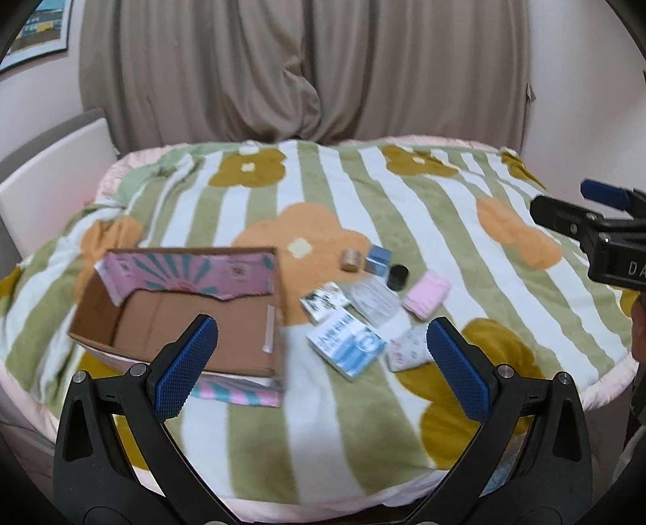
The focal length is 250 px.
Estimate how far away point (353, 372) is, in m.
0.269
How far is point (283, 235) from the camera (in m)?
0.492
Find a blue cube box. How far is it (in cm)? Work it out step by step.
Location: (378, 259)
Edge pixels: (373, 274), (381, 247)
Apparent size = sqrt((381 - 373)^2 + (274 - 247)^2) = 28 px
Physical size: about 4.9 cm
Distance = focal length * physical size / apparent size = 250 * 4.9 / 28 = 43.8 cm
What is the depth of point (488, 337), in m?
0.291
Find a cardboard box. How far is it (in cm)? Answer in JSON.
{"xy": [126, 334], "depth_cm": 30.0}
